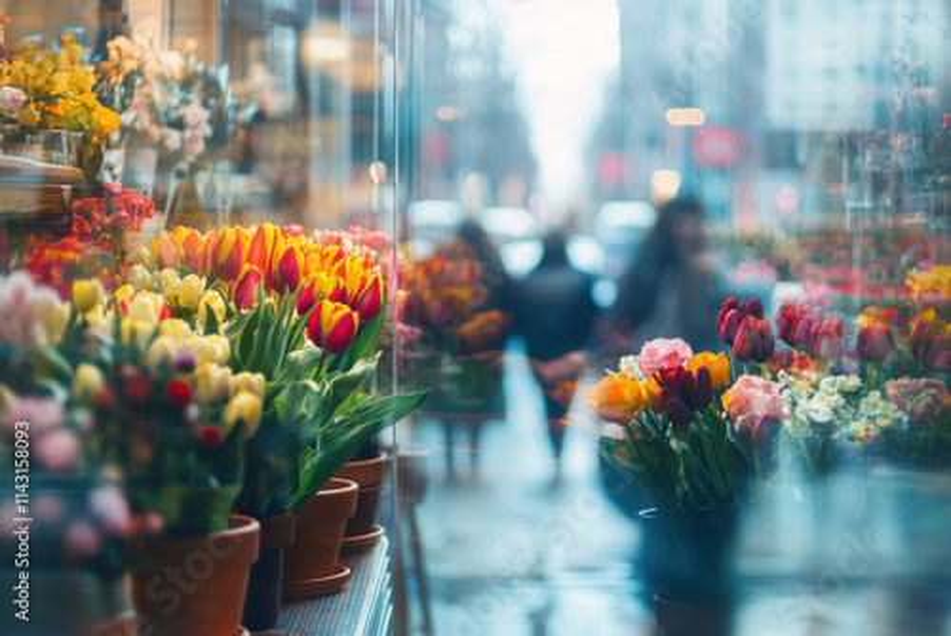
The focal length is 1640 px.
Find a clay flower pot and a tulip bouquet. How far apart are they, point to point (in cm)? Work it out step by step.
Clay flower pot: pixel (320, 543), depth: about 227.0 cm
Tulip bouquet: pixel (286, 343), depth: about 209.4 cm
Gap across the image: about 28.0 cm
Depth gap = 227.0 - 209.4 = 17.6 cm
Total distance = sqrt(gap across the image^2 + depth gap^2) = sqrt(28.0^2 + 17.6^2) = 33.1 cm
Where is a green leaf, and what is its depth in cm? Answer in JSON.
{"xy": [349, 440], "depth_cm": 212.7}
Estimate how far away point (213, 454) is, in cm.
174.2
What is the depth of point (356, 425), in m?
2.142
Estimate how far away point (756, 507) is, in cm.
231.2
